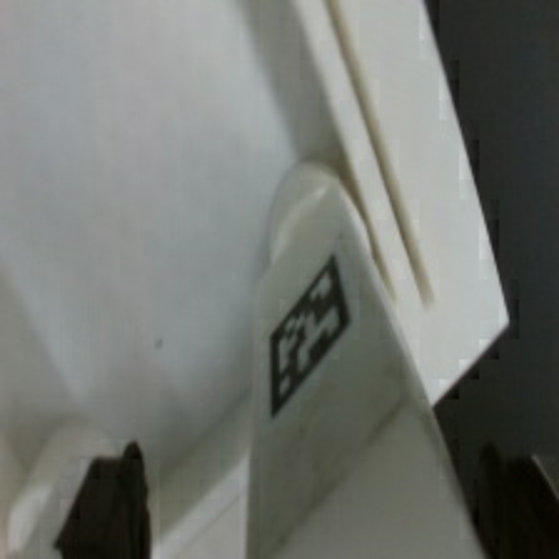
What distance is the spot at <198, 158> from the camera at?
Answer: ~14.6 cm
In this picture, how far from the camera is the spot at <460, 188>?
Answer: ~12.5 cm
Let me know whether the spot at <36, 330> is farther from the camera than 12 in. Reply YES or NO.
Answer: NO
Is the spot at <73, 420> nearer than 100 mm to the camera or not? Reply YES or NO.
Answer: NO
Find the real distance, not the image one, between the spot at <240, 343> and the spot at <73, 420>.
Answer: ~7.2 cm
